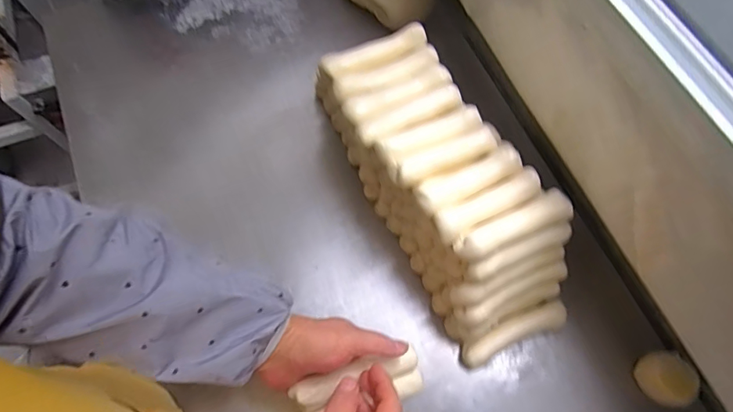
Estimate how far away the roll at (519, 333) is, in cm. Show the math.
Edges: (461, 360), (565, 308)
Real size ~ 13.6 cm
Apparent size = sqrt((565 - 461)**2 + (360 - 308)**2) = 116 px
Focal length ~ 450 px
Distance = focal length * real size / apparent size = 450 * 13.6 / 116 = 52.8 cm
